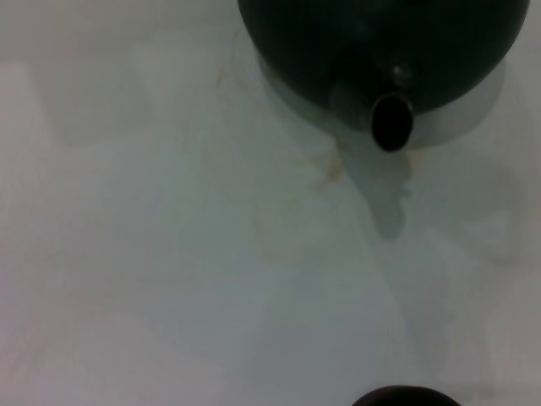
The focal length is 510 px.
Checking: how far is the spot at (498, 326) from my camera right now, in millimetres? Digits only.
251
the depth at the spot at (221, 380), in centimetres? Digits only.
22.5
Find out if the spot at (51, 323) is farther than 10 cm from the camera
Yes.
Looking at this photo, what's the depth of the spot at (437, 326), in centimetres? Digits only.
24.7
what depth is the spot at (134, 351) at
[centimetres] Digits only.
22.5
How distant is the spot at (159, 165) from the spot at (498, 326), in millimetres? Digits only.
185
